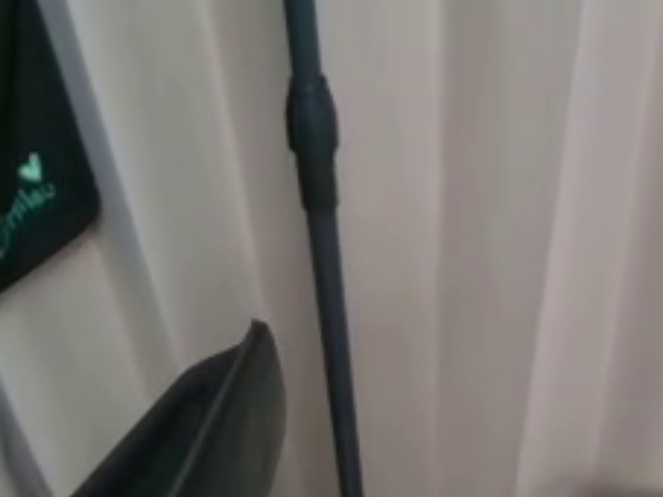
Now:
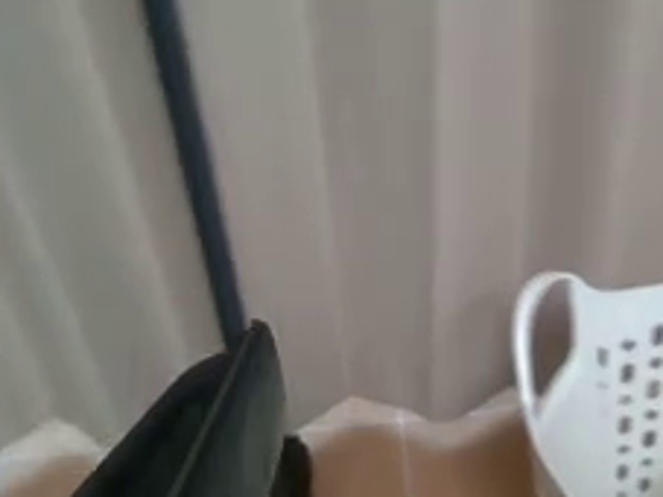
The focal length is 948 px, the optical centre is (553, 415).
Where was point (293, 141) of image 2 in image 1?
[415, 353]
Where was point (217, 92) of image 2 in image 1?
[361, 327]
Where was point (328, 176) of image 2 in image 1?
[440, 374]
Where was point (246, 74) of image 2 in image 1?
[385, 311]
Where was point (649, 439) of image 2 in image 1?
out of view
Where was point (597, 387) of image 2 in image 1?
out of view
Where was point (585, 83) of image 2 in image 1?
out of view
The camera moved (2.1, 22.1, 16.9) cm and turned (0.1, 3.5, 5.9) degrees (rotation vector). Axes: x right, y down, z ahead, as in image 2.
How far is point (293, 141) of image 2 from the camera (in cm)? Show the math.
Same point in image 1: (415, 353)
Lens distortion: small
With the camera's turn undone = (415, 353) rotated by (-0.1, -3.5, -5.9) degrees = (350, 372)
Parallax in y = 372 - 141 = 231 px
Pixels from centre = 372 - 415 = -43 px
Depth = (focal length · move down - pixels from centre · move ahead) / parallax = (948 · 22.1 - (-43) · 16.9) / 231 = (20950.8 - (-726.7)) / 231 = 21677.5 / 231 = 93.8 cm
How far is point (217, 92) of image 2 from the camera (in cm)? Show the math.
Same point in image 1: (361, 327)
Lens distortion: small
With the camera's turn undone = (361, 327) rotated by (-0.1, -3.5, -5.9) degrees = (292, 351)
Parallax in y = 351 - 92 = 259 px
Pixels from centre = 351 - 415 = -64 px
Depth = (focal length · move down - pixels from centre · move ahead) / parallax = (948 · 22.1 - (-64) · 16.9) / 259 = (20950.8 - (-1081.6)) / 259 = 22032.4 / 259 = 85.1 cm
